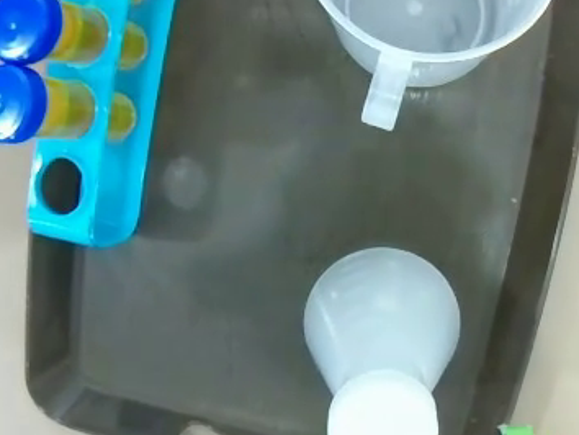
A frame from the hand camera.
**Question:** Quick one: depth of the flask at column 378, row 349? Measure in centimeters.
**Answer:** 21cm.

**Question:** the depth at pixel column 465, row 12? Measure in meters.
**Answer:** 0.30m.

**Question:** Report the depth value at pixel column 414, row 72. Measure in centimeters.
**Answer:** 23cm.

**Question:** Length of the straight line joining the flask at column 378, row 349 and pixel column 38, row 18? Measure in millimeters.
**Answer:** 187mm.

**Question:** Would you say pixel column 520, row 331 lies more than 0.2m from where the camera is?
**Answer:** Yes.

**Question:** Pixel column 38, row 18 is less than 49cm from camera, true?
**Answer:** Yes.

